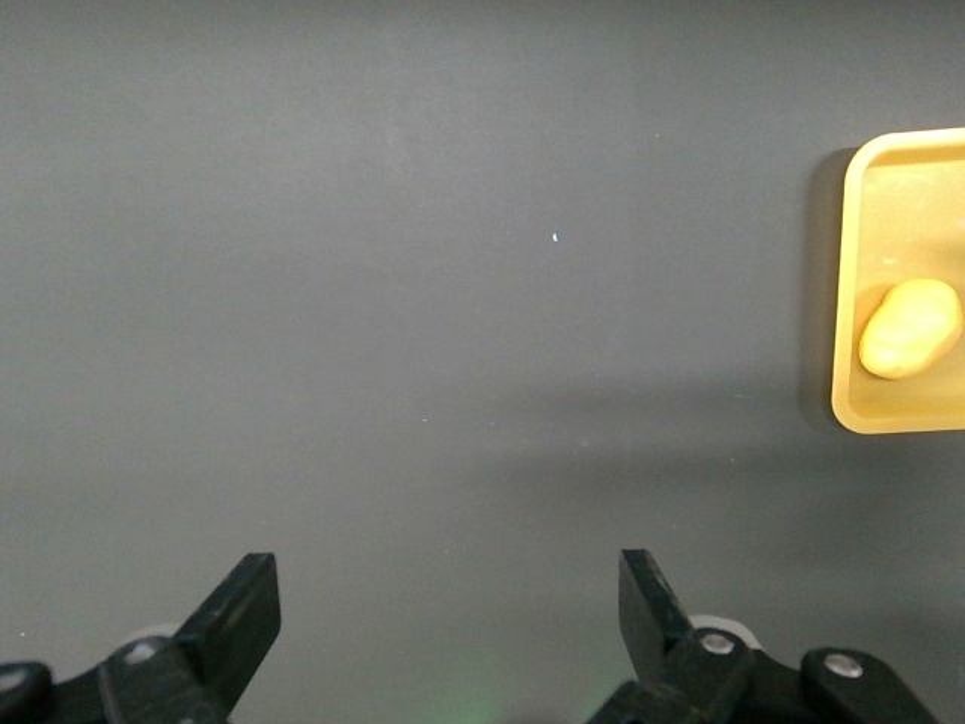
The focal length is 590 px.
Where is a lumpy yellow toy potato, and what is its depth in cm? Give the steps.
Position in the image: (915, 325)
Endpoints: (883, 301), (938, 357)
Apparent span = √((938 - 883)² + (357 - 301)²) = 78 px
Real span ≈ 6.7 cm
Distance from the camera = focal length · real span / apparent span = 590 · 6.7 / 78 = 50.7 cm
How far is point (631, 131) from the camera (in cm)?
51.5
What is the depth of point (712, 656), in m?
0.101
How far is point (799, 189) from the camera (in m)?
0.519
